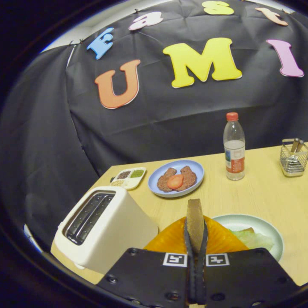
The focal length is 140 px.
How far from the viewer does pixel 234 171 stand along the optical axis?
36.5 centimetres

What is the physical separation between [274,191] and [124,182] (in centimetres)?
55.7

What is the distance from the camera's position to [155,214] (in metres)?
0.38

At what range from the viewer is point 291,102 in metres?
0.40

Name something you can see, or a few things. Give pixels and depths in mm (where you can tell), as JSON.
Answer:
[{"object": "wire basket", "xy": [294, 158]}, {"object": "tomato slice", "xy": [175, 181], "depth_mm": 454}, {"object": "water bottle", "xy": [234, 147]}, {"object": "wooden table", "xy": [285, 201], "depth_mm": 209}]

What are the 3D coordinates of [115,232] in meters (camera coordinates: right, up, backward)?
(-0.075, -0.137, -0.180)

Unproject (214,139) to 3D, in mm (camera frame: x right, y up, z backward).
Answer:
(311, 91, -666)

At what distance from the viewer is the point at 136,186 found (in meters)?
0.54

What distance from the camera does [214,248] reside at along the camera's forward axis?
6.9 cm

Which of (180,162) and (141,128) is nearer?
(180,162)

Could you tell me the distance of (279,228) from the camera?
0.521 ft

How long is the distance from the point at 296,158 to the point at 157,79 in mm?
750

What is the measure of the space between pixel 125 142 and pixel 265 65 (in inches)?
37.11

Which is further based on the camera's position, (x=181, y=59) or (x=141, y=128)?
(x=141, y=128)

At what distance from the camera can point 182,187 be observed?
1.411 feet

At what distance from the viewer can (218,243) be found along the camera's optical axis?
0.07 meters

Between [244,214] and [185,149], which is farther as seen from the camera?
[185,149]

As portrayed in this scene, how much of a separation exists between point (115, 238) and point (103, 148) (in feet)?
2.68
